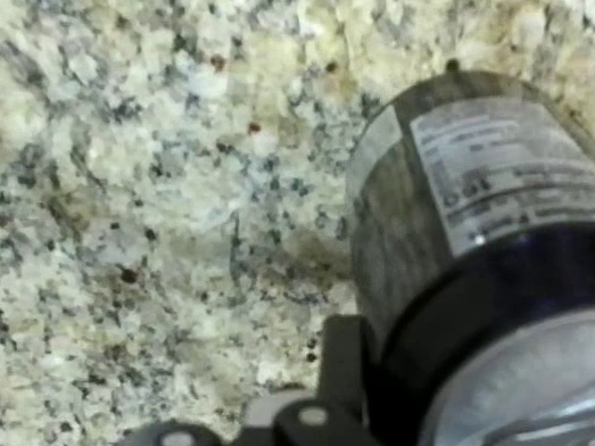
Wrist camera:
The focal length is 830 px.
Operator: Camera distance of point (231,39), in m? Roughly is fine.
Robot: 0.23
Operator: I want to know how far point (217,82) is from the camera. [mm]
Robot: 233
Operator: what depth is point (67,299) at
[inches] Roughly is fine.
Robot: 10
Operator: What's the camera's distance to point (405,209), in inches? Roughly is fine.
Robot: 6
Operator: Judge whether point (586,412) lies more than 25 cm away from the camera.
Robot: Nope.
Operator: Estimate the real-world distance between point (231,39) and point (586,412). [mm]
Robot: 145
